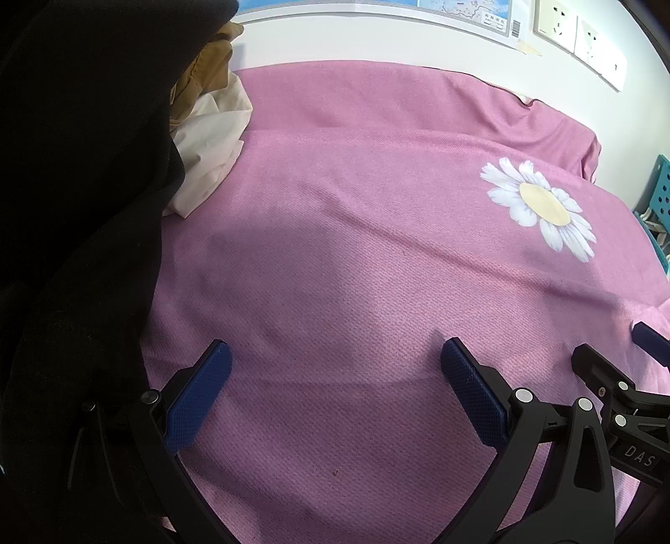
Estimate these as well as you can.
I'd like the distance from the camera to the surface at [532, 236].
Answer:
Roughly 15.5 centimeters
What's the camera depth reading for the surface at [369, 212]?
Answer:
Roughly 16.7 centimeters
What depth does the camera see the surface at [268, 102] at?
Answer:
Roughly 27.9 centimeters
